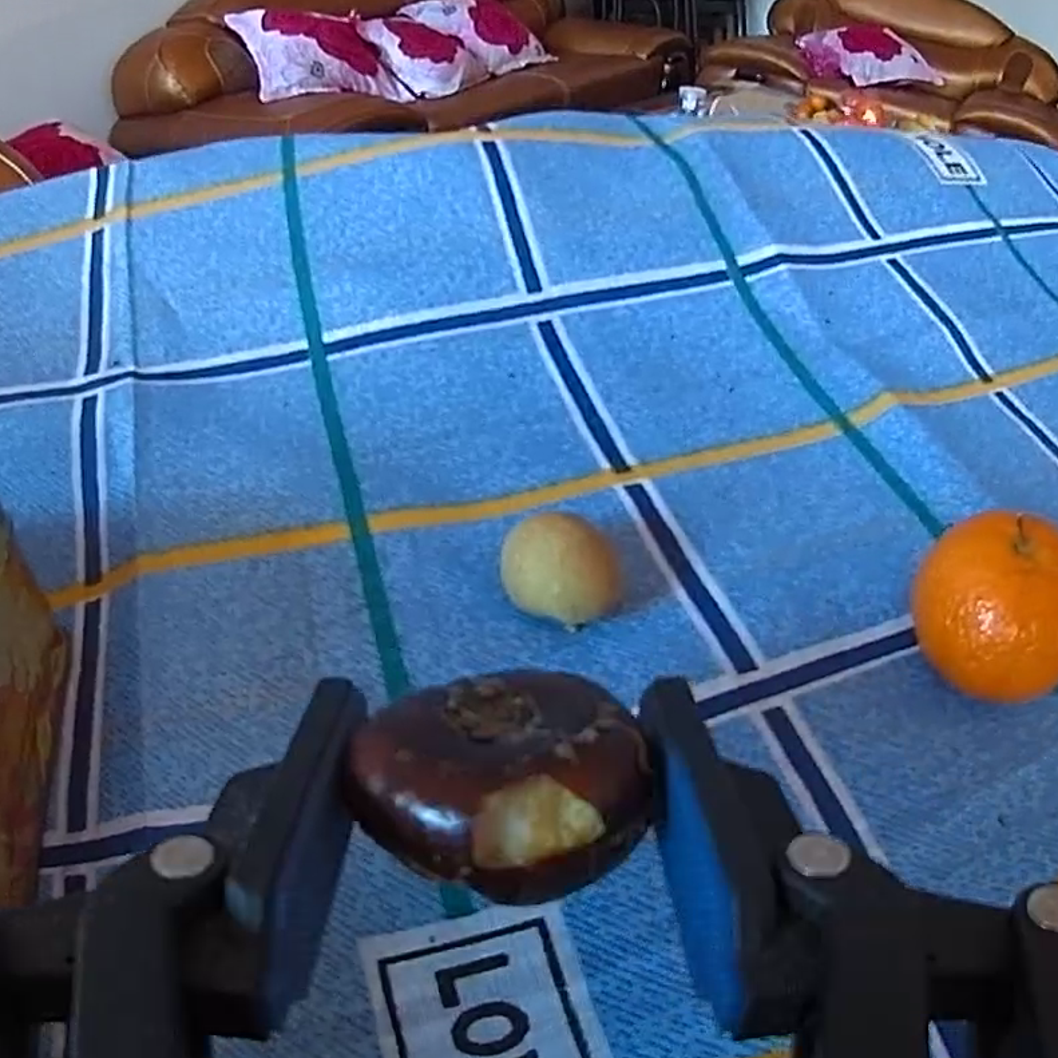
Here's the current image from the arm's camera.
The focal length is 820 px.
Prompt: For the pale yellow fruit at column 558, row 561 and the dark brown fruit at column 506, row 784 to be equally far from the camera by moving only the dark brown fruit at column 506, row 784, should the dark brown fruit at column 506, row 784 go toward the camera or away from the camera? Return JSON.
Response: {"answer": "away from the camera"}

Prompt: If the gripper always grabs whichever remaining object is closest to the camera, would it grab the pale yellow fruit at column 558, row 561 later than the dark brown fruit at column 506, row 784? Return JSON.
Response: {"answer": "yes"}

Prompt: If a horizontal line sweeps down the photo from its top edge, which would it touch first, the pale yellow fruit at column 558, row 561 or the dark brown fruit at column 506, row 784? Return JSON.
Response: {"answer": "the pale yellow fruit"}

